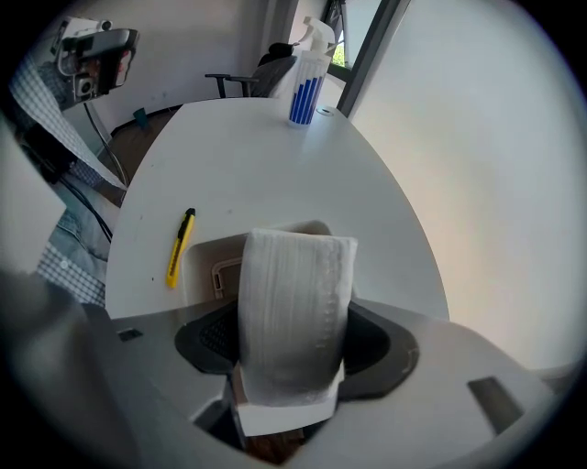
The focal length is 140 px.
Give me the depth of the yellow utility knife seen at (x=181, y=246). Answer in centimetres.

About 14 cm

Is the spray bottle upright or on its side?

The spray bottle is standing upright.

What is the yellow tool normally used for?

It is a utility knife, normally used for cutting things like boxes or paper.

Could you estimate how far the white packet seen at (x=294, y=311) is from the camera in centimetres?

About 6 cm

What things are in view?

White wrapped pack, gripper, yellow utility knife, spray bottle, shallow bin, table, office chair, part of a person

